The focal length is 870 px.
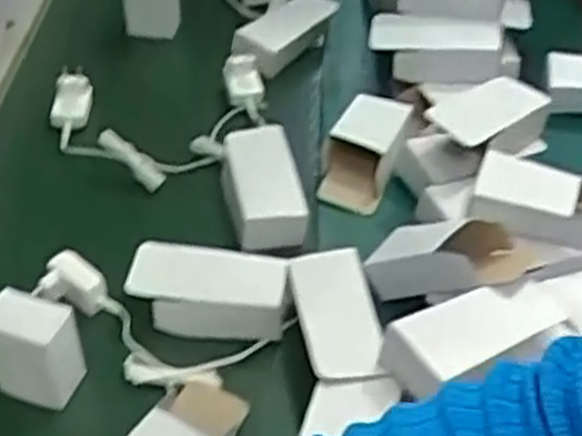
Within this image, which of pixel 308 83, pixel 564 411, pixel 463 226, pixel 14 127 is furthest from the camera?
pixel 308 83

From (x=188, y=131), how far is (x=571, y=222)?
0.52m

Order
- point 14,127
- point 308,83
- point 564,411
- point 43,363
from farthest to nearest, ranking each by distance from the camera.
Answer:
point 308,83 → point 14,127 → point 43,363 → point 564,411

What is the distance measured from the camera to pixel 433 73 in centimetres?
101.6

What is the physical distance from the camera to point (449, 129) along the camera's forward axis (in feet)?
3.04

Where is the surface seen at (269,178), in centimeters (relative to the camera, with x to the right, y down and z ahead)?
(-2.5, -4.5, 98.3)

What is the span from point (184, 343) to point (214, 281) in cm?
7.0

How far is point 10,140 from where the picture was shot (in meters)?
0.92

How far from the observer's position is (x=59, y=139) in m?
1.01

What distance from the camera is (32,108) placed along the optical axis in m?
0.99

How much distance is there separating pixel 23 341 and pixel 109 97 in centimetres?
54.8

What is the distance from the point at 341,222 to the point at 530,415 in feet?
1.65

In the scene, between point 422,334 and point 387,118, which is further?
point 387,118

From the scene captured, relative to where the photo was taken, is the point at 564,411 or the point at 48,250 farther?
the point at 48,250

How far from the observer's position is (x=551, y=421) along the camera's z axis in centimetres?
38.2

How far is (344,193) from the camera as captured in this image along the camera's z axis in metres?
0.95

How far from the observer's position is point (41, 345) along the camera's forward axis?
27.18 inches

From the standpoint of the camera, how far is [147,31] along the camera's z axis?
3.983ft

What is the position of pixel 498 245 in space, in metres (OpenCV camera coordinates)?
(0.185, 0.025, 0.796)

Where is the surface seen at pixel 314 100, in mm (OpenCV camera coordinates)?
(31, -156, 1159)

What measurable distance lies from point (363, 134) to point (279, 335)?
0.27 m

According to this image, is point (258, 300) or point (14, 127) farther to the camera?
point (14, 127)

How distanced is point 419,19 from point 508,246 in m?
0.37
